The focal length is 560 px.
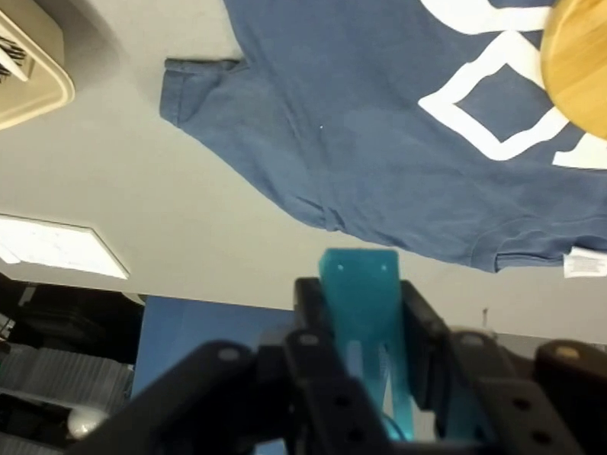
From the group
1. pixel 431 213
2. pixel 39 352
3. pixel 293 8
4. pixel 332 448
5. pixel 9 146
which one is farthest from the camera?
pixel 39 352

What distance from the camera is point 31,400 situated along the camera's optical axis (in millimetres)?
1956

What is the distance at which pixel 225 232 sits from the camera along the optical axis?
1.919 feet

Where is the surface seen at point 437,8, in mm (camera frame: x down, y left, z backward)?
(-111, -67, -296)

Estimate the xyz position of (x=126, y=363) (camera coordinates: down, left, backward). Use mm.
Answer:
(522, 678, -2080)

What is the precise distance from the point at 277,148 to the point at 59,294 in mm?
1923

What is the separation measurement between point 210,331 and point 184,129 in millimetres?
608

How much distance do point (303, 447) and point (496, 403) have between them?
0.035 m

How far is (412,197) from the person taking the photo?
440mm

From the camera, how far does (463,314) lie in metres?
0.640

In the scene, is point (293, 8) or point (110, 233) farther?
point (110, 233)

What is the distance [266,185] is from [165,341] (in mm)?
604

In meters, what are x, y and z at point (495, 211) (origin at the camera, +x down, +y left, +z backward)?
(-0.012, -0.140, -0.429)

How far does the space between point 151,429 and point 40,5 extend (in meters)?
0.350

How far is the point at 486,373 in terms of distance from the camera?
11.3cm

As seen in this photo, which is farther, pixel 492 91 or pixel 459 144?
pixel 459 144

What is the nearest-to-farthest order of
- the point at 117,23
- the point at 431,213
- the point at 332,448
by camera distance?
1. the point at 332,448
2. the point at 117,23
3. the point at 431,213

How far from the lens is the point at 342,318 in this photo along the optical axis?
15.4cm

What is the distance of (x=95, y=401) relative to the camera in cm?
185.0

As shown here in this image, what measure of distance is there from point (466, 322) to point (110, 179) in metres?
0.425

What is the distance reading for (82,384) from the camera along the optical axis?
6.250 ft

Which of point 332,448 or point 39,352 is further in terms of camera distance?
point 39,352

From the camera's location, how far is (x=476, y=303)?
24.00 inches
